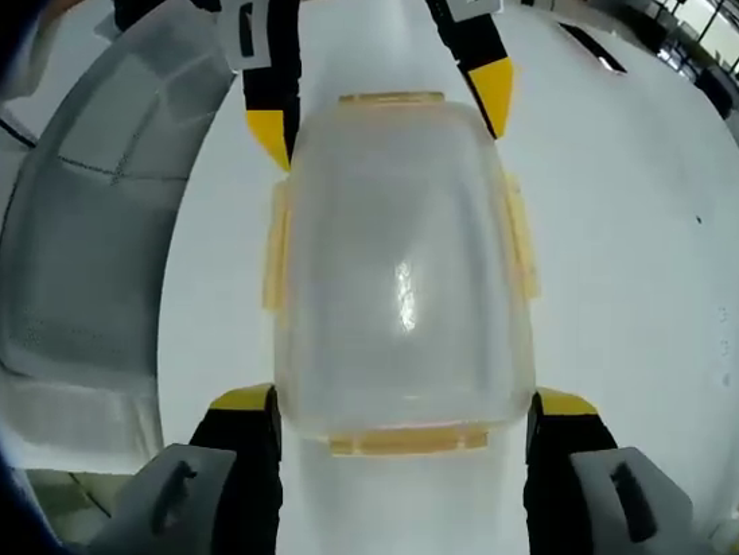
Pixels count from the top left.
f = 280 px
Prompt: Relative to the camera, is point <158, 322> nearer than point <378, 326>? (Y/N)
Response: N

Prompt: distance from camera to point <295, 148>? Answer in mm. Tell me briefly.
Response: I'd say 146 millimetres.

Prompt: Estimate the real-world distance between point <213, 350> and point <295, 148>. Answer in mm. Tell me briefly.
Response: Close to 154 millimetres.

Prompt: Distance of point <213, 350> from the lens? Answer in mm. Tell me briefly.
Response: The camera is 187 millimetres from point <213, 350>.

